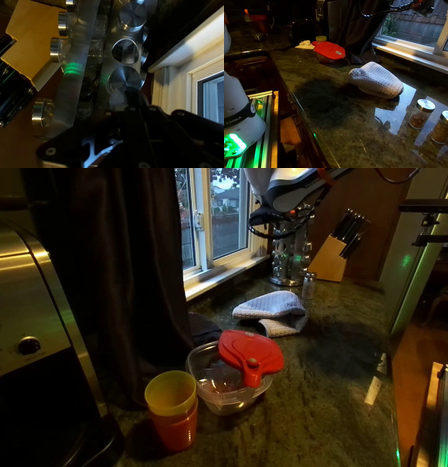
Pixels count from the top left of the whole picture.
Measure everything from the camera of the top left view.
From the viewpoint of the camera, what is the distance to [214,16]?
1.148ft

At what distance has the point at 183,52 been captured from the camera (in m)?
0.45

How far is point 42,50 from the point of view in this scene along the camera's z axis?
1.336ft

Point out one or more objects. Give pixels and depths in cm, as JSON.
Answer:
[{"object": "tall silvery metal stand", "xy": [79, 51], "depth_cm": 27.9}]

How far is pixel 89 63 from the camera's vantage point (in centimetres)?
32.2

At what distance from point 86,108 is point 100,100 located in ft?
0.09

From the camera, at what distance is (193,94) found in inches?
17.37

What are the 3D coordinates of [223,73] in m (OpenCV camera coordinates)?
(0.255, -0.024, 0.411)

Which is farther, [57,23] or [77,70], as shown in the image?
[57,23]

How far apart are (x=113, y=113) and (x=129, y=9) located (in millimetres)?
213

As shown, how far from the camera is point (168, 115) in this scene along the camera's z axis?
0.13m

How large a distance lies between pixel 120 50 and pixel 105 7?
83 mm

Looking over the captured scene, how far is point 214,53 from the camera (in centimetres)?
41.5

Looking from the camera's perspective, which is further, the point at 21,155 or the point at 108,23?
the point at 21,155

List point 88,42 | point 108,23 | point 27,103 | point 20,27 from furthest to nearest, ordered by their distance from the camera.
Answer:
point 27,103 > point 20,27 > point 108,23 > point 88,42

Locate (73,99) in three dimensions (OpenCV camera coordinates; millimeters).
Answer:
(-57, 22, 246)

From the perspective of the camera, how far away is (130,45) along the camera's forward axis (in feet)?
0.99

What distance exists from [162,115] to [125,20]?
197 millimetres
